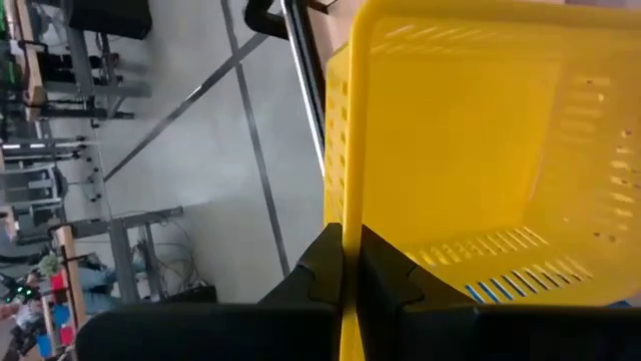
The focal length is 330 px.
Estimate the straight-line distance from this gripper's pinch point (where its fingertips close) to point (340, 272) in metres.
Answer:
0.039

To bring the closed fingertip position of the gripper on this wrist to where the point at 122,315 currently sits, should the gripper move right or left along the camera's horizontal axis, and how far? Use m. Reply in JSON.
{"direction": "left", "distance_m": 0.031}

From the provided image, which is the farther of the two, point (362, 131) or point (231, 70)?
point (231, 70)

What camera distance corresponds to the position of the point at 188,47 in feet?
8.148

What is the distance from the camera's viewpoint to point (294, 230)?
71.36 inches

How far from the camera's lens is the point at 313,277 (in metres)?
0.067

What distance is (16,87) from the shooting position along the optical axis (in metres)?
2.872

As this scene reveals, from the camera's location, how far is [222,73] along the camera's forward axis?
2184mm

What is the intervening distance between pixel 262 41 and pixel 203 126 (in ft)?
2.944

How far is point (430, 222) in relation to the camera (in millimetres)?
186

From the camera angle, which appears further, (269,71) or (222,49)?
(222,49)

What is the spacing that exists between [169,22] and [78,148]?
2563 millimetres

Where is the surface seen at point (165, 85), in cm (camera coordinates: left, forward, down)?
(138.2, 283.9, -86.2)

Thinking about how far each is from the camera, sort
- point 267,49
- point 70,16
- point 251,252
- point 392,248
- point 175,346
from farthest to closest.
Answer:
1. point 70,16
2. point 251,252
3. point 267,49
4. point 392,248
5. point 175,346

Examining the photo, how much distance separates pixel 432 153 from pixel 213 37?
2421mm

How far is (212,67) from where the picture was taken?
89.31 inches

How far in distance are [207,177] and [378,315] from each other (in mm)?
2549

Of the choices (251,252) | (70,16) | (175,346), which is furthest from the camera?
(70,16)

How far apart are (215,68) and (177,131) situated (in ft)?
2.599

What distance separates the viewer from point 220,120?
7.399ft

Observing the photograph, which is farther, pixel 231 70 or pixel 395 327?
pixel 231 70

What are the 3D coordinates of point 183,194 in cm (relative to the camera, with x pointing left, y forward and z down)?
(119.5, 278.3, 8.8)

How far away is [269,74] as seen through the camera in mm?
1833

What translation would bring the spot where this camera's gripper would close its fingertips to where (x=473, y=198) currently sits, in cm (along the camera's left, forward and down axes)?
(-7.7, 7.7, -1.1)

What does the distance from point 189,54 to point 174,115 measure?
56.3cm

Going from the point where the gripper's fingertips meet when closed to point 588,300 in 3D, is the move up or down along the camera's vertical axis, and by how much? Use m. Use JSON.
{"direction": "down", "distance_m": 0.038}

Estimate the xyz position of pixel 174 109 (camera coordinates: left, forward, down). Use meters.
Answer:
(1.266, 2.764, -0.632)
